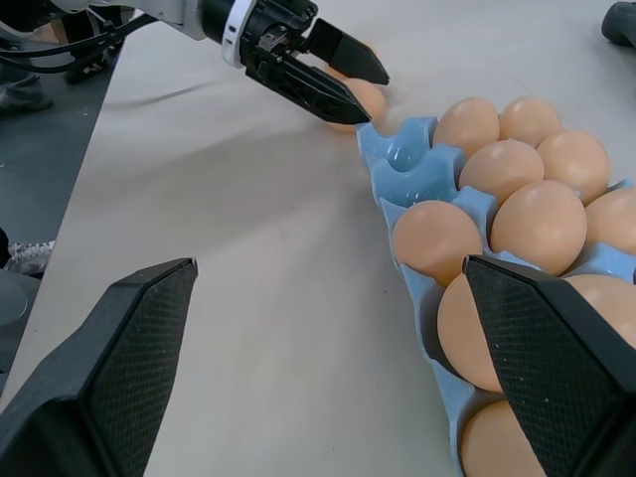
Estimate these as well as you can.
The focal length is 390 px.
I want to know how far the spot at (440, 278) is from the spot at (519, 289). Use centimetres.
Answer: 9.7 centimeters
Distance of the spot at (246, 246) from the lens, in centimetres?
Answer: 24.9 centimeters
Report the depth value at the spot at (470, 172). Use centimetres.
Answer: 23.1 centimeters
Which one is deeper in the image, the spot at (519, 289) or the spot at (286, 397)?
Answer: the spot at (286, 397)
Answer this for the image: the spot at (71, 242) closer to the camera than the spot at (440, 278)? True or false?
Answer: false
Compute the depth of the spot at (259, 408) in camera coordinates. Use centimetres.
Answer: 18.0 centimeters
